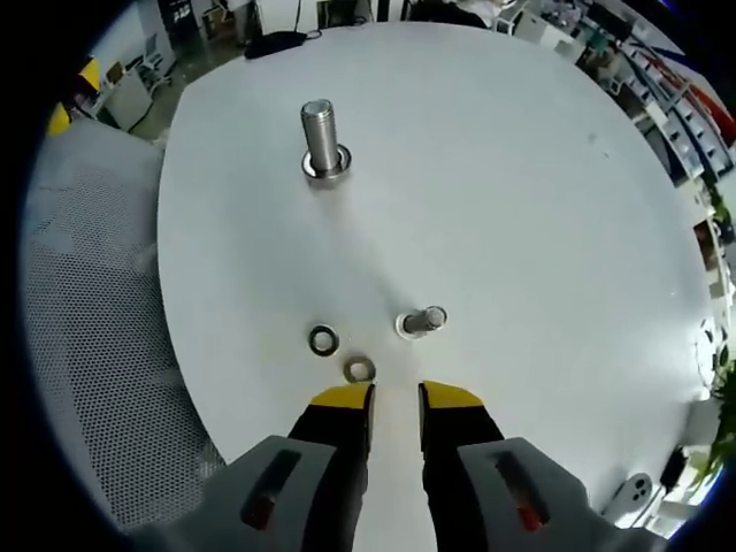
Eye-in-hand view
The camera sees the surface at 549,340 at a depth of 15.5 centimetres.
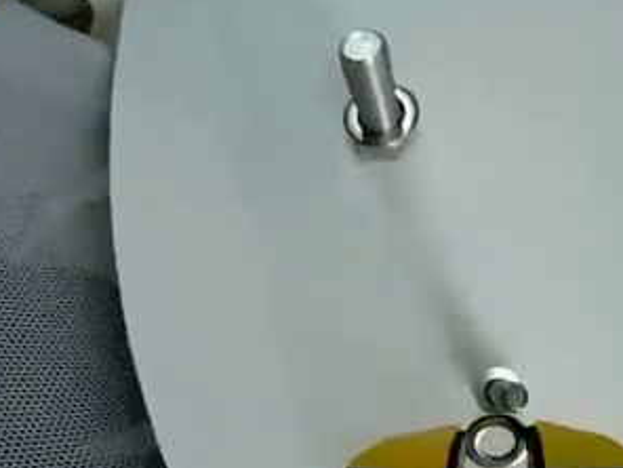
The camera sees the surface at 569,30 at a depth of 21.4 centimetres.
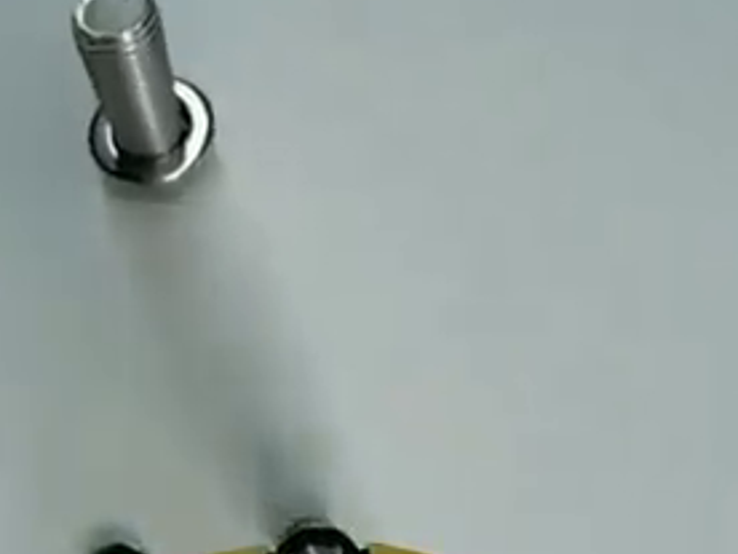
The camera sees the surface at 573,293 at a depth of 17.8 centimetres.
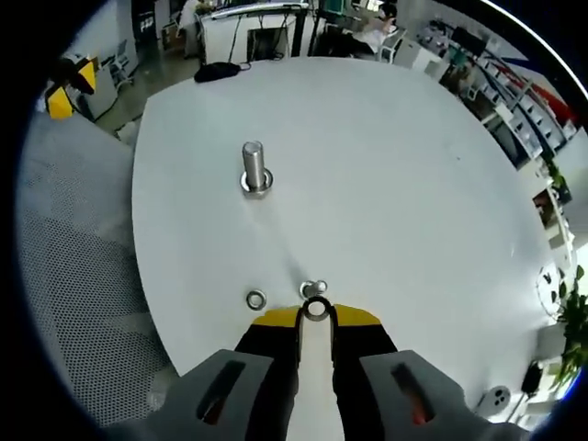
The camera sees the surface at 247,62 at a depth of 38.1 centimetres.
